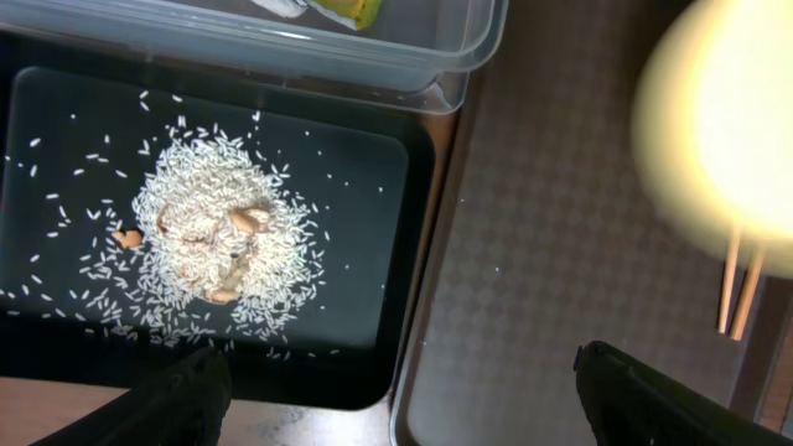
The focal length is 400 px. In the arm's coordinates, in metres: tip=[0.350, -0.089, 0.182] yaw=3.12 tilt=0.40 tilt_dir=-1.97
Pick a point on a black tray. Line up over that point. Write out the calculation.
Black tray: at (373, 143)
Going straight down, the gripper lands at: (356, 249)
Gap right in the image ≈ 0.011 m
Gap up in the image ≈ 0.073 m
Image right, in the arm's axes = (cos(yaw), sin(yaw)) = (cos(3.12), sin(3.12)) = (-1.000, 0.022)
Image up, in the arm's axes = (-sin(yaw), cos(yaw)) = (-0.022, -1.000)
Move = gap right * image right + gap up * image up = 0.011 * (-1.000, 0.022) + 0.073 * (-0.022, -1.000) = (-0.013, -0.073) m
New position = tip + move = (0.350, -0.089) + (-0.013, -0.073) = (0.337, -0.162) m
Length of the move = sqrt((-0.013)^2 + (-0.073)^2) = 0.074 m
Already lined up (within 0.02 m)? 0.074 >= 0.02, so no
